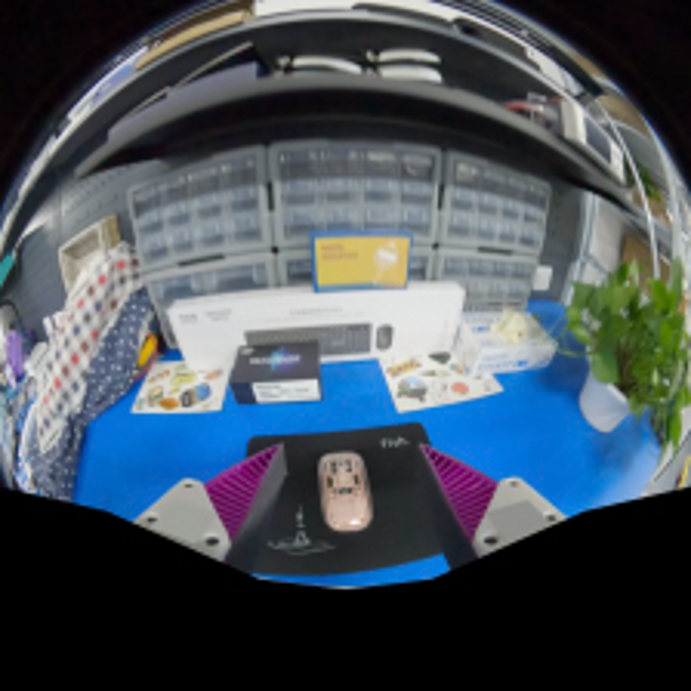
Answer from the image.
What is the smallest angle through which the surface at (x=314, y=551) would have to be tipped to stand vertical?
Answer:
89°
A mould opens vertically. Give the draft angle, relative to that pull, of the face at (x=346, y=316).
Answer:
1°
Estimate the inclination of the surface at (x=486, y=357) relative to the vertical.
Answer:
2°
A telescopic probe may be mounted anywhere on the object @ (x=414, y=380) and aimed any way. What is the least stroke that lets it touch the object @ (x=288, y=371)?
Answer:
11.4 cm
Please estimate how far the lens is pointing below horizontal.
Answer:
36°
